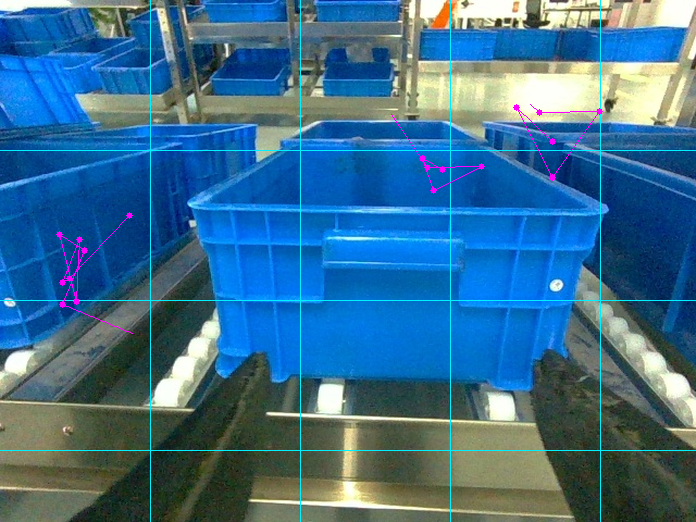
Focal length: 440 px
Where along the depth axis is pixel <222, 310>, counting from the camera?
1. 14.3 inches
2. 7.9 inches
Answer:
1.
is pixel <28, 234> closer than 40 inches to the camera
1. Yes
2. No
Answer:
1.
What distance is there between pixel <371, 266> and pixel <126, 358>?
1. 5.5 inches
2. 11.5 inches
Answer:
2.
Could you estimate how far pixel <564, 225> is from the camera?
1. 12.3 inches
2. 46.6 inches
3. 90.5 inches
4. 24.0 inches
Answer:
1.
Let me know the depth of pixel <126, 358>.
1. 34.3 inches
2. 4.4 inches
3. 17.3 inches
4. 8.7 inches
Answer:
3.
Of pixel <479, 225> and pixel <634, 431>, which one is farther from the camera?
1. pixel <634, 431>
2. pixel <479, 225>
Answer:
2.
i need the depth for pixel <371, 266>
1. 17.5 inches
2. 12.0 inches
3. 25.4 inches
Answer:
2.
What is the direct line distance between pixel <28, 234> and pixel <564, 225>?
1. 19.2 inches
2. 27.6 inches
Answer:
1.
